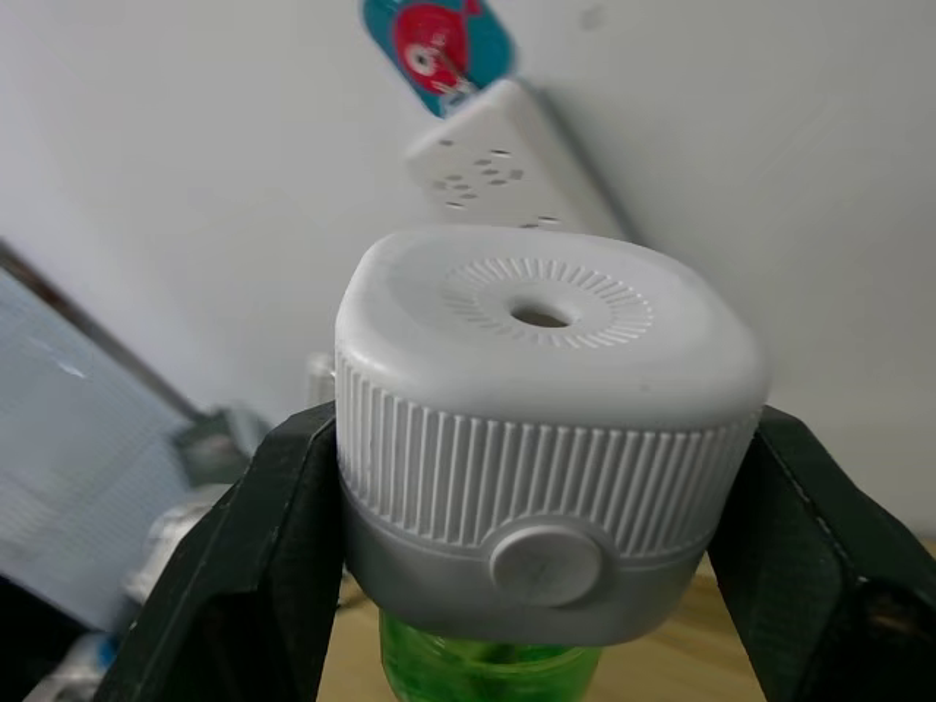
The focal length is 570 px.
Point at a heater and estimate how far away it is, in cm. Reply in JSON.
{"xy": [549, 397], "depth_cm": 6.1}
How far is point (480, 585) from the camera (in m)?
0.070
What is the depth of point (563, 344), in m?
0.069
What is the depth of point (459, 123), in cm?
29.4
